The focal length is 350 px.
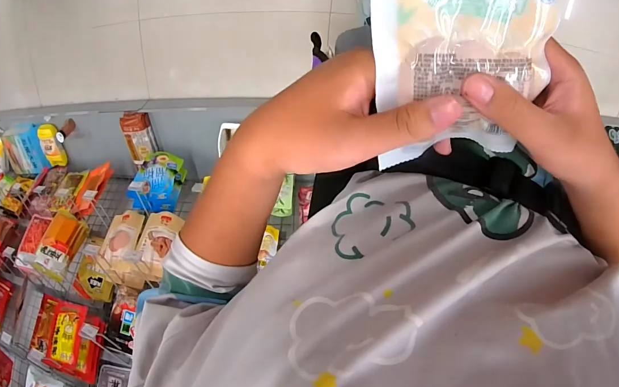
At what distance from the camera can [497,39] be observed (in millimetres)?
152

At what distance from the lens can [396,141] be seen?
0.600ft

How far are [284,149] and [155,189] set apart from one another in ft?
3.784

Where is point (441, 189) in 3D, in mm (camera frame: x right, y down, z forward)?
(100, -2, 252)

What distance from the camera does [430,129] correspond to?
6.77 inches

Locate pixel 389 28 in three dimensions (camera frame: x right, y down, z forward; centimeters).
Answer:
(3.7, -8.4, 15.9)

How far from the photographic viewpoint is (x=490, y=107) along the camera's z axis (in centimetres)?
16.2

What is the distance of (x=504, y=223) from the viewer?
0.727 feet

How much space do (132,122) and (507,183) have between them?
55.87 inches

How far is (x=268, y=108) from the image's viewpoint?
232mm

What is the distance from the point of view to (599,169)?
0.556 ft

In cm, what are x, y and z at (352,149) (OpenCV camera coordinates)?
(2.5, -2.5, 19.4)

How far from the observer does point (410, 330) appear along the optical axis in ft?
0.574

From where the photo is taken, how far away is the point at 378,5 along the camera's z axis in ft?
0.505
